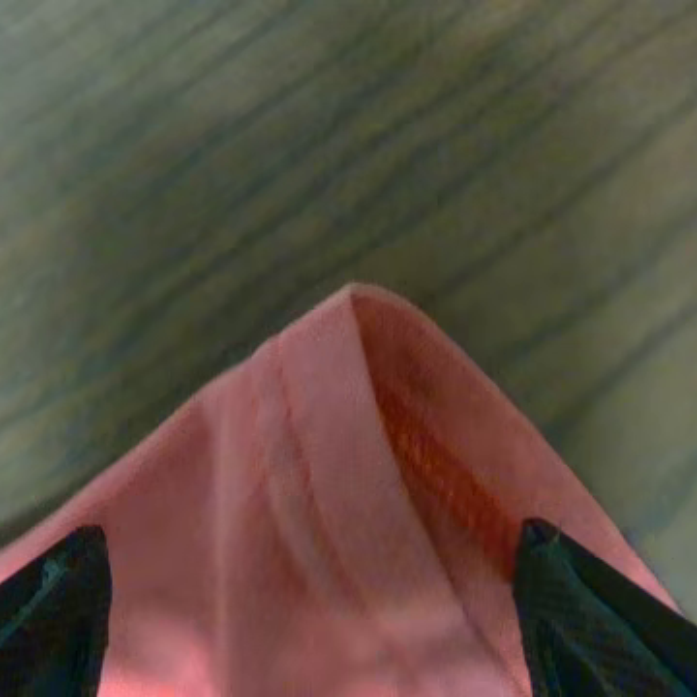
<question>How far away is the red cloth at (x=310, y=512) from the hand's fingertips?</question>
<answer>0.4 inches</answer>
